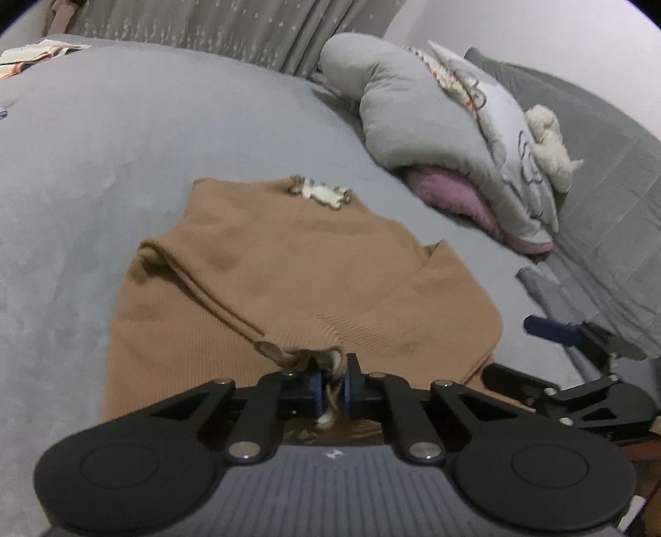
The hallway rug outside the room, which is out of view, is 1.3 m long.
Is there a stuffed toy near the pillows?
Yes, a pale, fluffy stuffed toy is beside the pillows.
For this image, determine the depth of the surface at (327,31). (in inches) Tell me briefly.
Looks like 64.9 in.
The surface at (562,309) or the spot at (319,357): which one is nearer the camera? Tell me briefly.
I'd say the spot at (319,357).
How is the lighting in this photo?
Soft and fairly even.
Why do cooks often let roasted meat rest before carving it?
Resting helps the meat keep more of its juices when it is cut.
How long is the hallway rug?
1.3 m.
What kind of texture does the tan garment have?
A fine ribbed knit.
